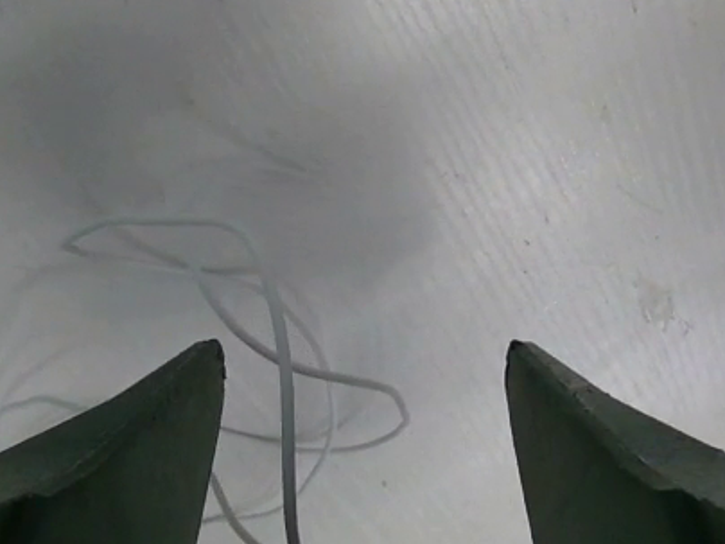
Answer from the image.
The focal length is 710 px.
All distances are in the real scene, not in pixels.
dist point (515, 11) to point (200, 162) ... 81 millimeters.
depth of point (499, 342) ... 196 millimeters.
depth to point (282, 406) ... 197 millimeters.
point (524, 246) depth from viewpoint ... 185 millimeters.
depth reading for point (81, 205) ... 169 millimeters.
camera-to-point (148, 324) distance ... 183 millimeters.
